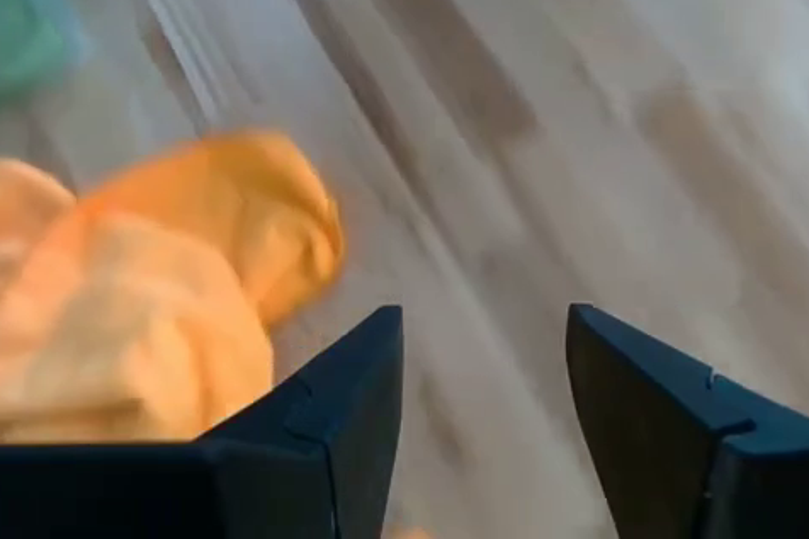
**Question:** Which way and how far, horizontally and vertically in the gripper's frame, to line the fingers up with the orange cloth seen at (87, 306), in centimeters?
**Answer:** left: 19.5 cm; down: 8.0 cm

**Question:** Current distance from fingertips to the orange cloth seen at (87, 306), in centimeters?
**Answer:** about 26.3 cm

